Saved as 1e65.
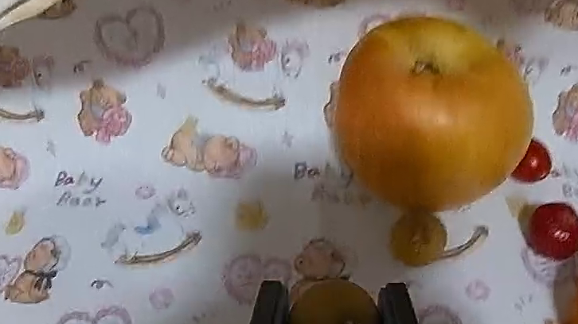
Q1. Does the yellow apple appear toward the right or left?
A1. right

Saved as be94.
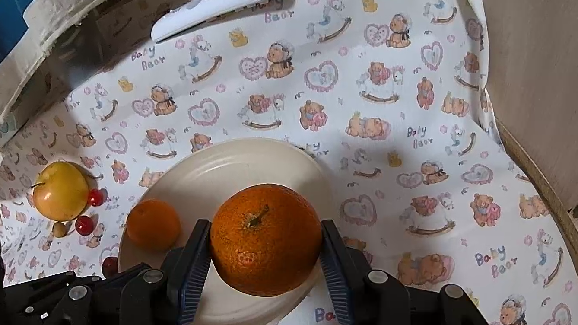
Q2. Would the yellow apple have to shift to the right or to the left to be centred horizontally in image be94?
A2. right

